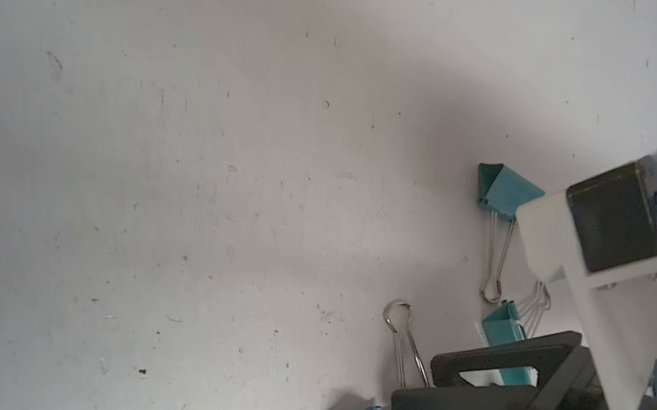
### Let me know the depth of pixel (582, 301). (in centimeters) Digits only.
17.1

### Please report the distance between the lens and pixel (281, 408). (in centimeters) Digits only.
21.6

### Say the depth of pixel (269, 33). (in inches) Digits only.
9.6

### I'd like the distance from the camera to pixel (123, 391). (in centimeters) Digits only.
17.8

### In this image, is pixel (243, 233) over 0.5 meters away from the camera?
No

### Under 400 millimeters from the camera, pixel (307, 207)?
Yes

